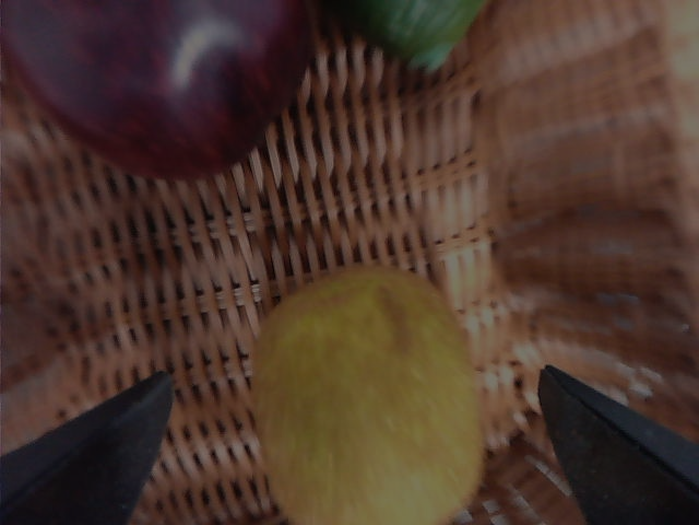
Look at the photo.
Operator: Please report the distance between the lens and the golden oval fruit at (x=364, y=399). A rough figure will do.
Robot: approximately 11 centimetres
